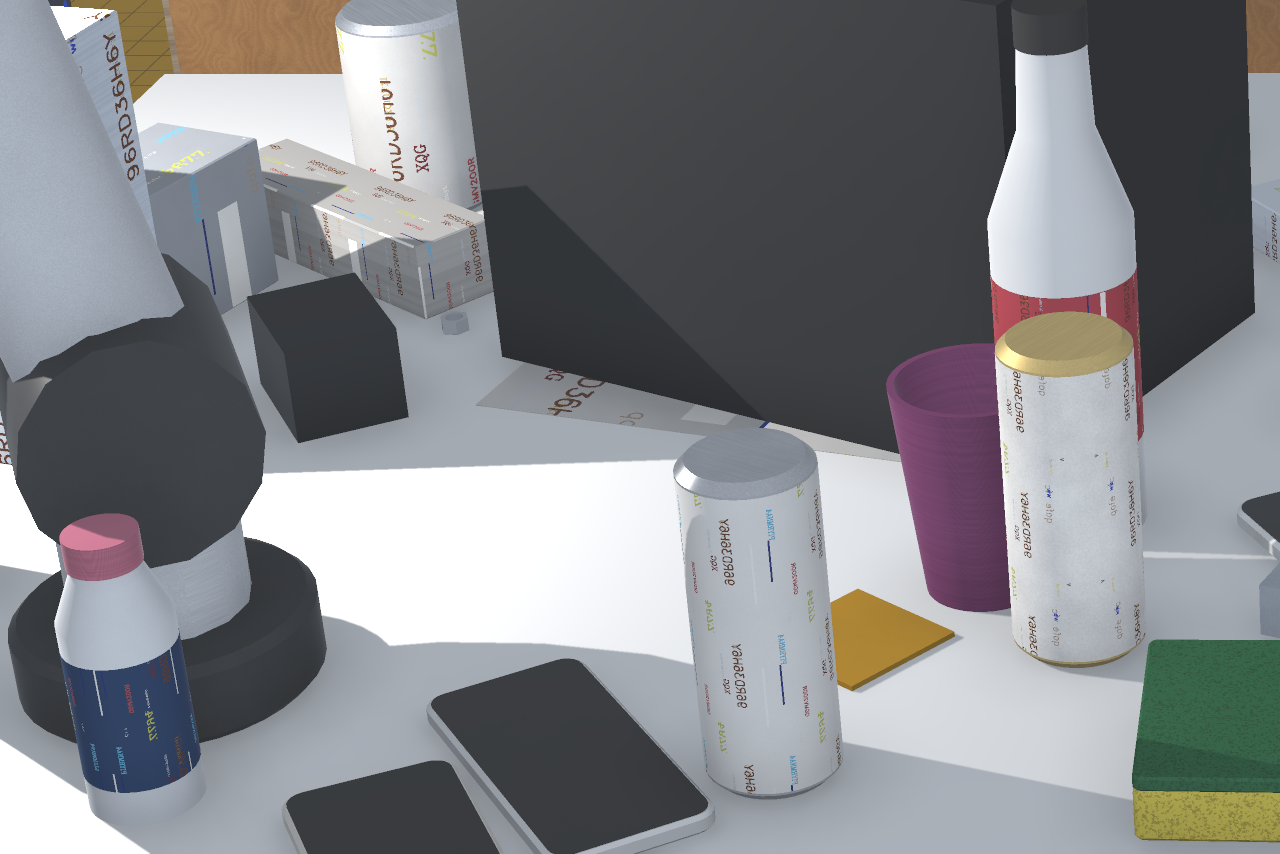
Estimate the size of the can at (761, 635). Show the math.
True span ≈ 14.0 cm
Edge pixels: (741, 428), (778, 798)
Apparent span = sqrt((778 - 741)^2 + (798 - 428)^2) = 372 px
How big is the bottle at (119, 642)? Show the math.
True span ≈ 12.2 cm
Edge pixels: (95, 515), (153, 823)
Apparent span = sqrt((153 - 95)^2 + (823 - 515)^2) = 313 px
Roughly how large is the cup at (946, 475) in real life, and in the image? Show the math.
True span ≈ 10.7 cm
Edge pixels: (939, 348), (955, 608)
Apparent span = sqrt((955 - 939)^2 + (608 - 348)^2) = 260 px
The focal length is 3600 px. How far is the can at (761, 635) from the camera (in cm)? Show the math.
Depth = focal length * true span / apparent span = 3600 * 14.0 / 372 = 135.5 cm
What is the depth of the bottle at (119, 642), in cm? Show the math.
Depth = focal length * true span / apparent span = 3600 * 12.2 / 313 = 140.3 cm
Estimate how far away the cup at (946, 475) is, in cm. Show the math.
Depth = focal length * true span / apparent span = 3600 * 10.7 / 260 = 148.2 cm
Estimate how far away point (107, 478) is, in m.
1.389
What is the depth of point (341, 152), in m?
2.018
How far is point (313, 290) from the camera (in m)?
1.723
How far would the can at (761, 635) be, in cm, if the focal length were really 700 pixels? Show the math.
Depth = focal length * true span / apparent span = 700 * 14.0 / 372 = 26.3 cm
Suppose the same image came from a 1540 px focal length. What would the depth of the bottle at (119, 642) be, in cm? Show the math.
Depth = focal length * true span / apparent span = 1540 * 12.2 / 313 = 60.0 cm
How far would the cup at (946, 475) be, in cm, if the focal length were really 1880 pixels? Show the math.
Depth = focal length * true span / apparent span = 1880 * 10.7 / 260 = 77.4 cm
